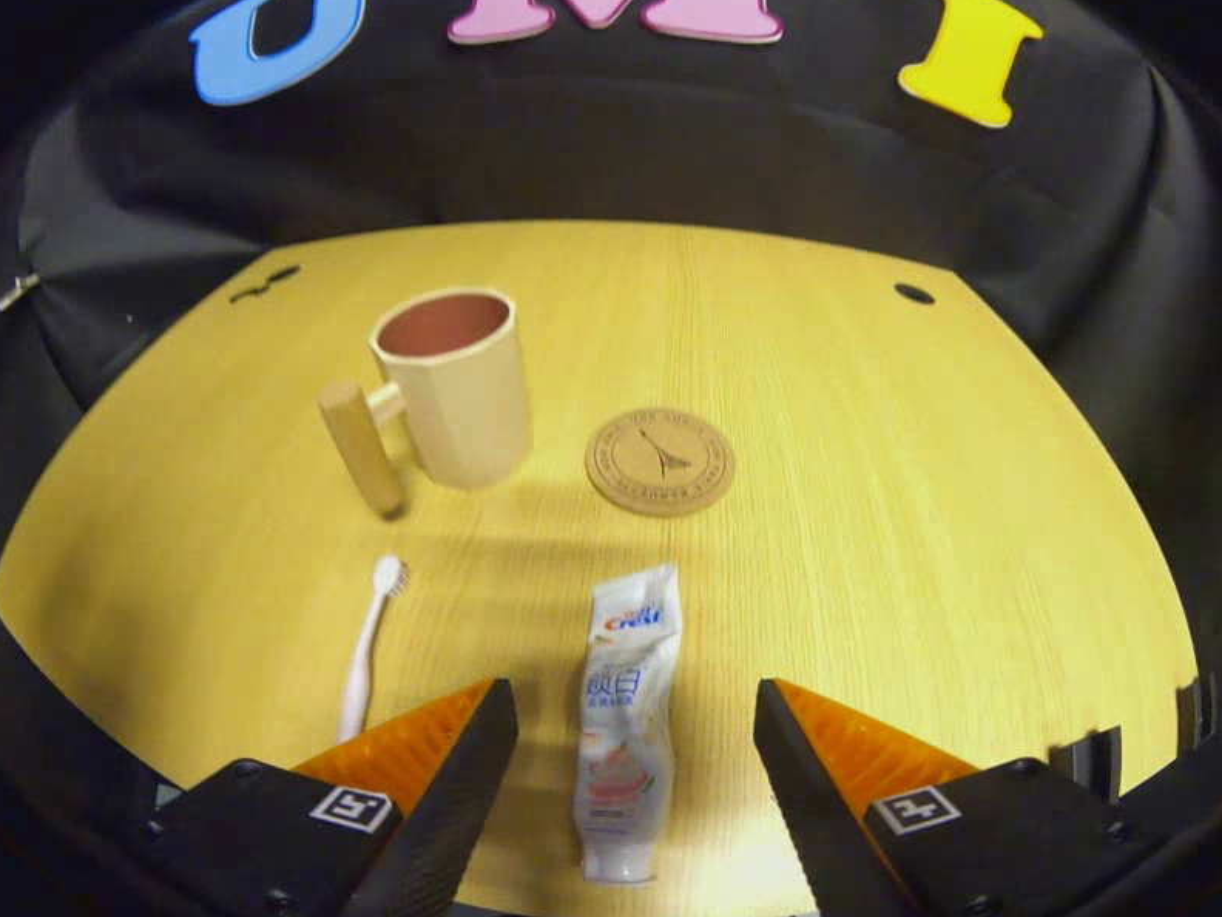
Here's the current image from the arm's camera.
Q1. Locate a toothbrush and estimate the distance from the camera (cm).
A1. (367,647), 20.0 cm

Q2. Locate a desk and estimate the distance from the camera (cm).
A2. (911,524), 26.3 cm

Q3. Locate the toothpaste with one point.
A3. (624,724)

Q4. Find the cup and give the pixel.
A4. (454,385)

